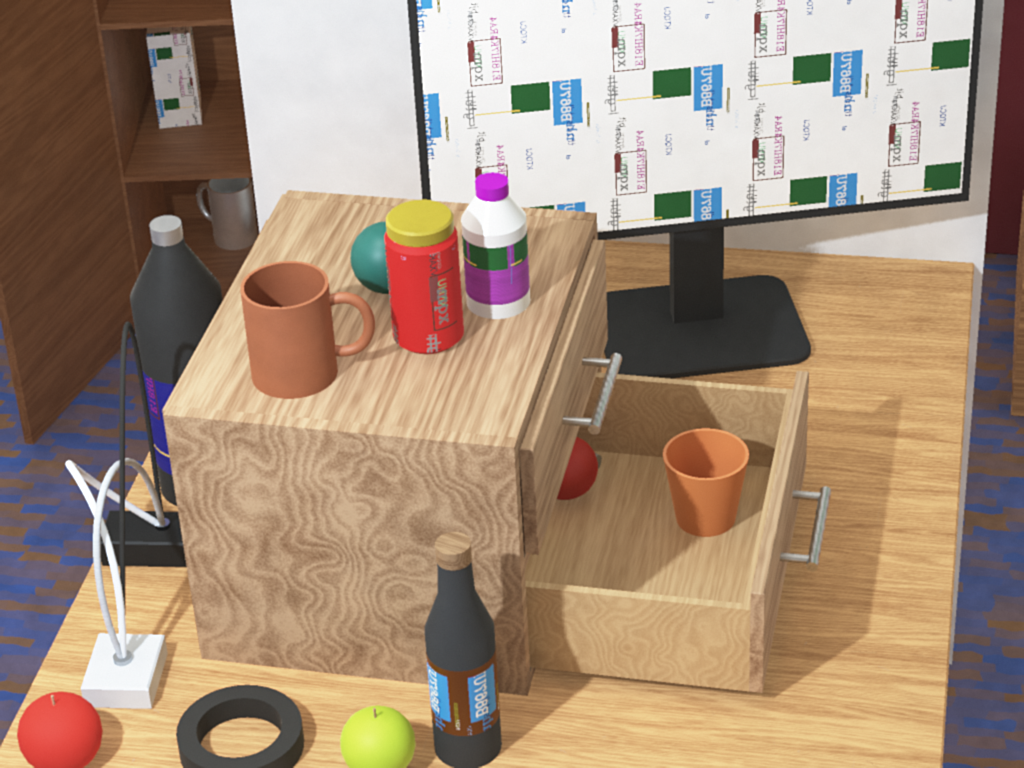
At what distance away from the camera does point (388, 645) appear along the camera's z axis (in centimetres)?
223.3

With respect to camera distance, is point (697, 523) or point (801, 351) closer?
point (697, 523)

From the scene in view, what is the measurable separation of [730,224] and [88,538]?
121.3 cm

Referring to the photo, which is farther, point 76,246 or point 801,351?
point 76,246

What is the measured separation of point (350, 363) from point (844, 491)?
562 millimetres

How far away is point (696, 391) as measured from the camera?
2431 millimetres

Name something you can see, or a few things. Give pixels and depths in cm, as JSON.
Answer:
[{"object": "bottle", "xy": [495, 250], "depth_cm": 218.8}]

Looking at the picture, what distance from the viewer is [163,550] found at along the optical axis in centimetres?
239.1

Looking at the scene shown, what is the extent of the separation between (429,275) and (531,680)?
15.44 inches

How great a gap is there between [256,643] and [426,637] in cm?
23.8

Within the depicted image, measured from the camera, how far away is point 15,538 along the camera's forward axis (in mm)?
3431

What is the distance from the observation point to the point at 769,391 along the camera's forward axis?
7.917 feet

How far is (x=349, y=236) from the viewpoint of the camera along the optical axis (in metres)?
2.357

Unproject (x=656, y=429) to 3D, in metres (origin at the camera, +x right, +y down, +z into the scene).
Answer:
(0.145, 0.046, 2.468)

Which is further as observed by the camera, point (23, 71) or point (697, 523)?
point (23, 71)

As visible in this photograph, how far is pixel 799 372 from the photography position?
239.9 centimetres

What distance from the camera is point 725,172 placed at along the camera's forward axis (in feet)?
8.468

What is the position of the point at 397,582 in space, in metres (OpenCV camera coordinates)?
(-0.102, 0.176, 2.186)
